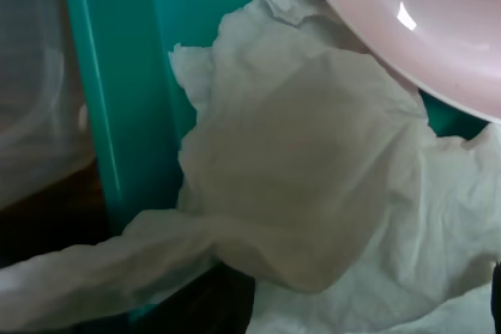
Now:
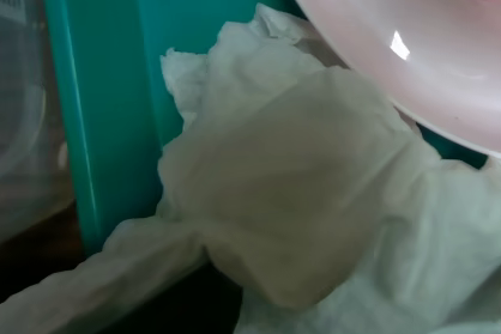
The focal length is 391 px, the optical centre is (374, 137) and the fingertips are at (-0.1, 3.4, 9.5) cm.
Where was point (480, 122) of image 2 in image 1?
[481, 90]
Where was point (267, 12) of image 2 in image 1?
out of view
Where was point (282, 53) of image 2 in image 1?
[282, 38]
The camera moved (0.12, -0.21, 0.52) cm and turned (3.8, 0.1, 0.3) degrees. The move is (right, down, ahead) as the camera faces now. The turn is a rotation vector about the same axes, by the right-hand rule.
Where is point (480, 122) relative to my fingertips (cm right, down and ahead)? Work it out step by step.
Match in image 1: (481, 90)
Lens distortion: small
With the camera's turn undone = (481, 90) rotated by (-3.8, -0.1, -0.3) degrees = (479, 116)
Parallax in y = 116 − 122 = -6 px, too small to triangulate
Estimated depth ≈ 11.2 cm
Right of the camera = (x − centre x) × depth ÷ focal length = (480 − 374) × 11.2 ÷ 391 = 3.0 cm
Down from the camera = (y − centre y) × depth ÷ focal length = (122 − 137) × 11.2 ÷ 391 = -0.4 cm
From the fingertips = (right, down, depth) − fingertips = (3.0, -0.4, 11.2) − (-0.1, 3.4, 9.5) = (3.1, -3.8, 1.7) cm
Between the fingers? no
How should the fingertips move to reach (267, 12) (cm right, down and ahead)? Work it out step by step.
Match in image 1: out of view, so can't triangulate
Estimated depth ≈ 11.0 cm
Right of the camera = (x − centre x) × depth ÷ focal length = (267 − 374) × 11.0 ÷ 391 = -3.0 cm
Down from the camera = (y − centre y) × depth ÷ focal length = (12 − 137) × 11.0 ÷ 391 = -3.5 cm
From the fingertips = (right, down, depth) − fingertips = (-3.0, -3.5, 11.0) − (-0.1, 3.4, 9.5) = (-2.9, -6.9, 1.5) cm
Between the fingers? no
